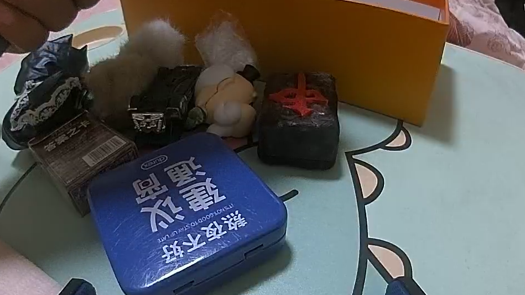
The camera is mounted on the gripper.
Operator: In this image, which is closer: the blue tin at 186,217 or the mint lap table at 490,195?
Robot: It's the blue tin.
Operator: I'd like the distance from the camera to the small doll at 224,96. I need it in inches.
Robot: Around 6.9in.
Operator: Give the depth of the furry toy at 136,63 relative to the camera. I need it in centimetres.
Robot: The camera is 18.4cm from the furry toy at 136,63.
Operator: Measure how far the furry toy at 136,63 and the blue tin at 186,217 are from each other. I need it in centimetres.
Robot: Roughly 10.8cm in a straight line.
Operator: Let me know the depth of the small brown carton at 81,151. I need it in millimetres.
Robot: Estimated at 156mm.
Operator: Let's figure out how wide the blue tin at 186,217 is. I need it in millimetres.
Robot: I'd say 67mm.
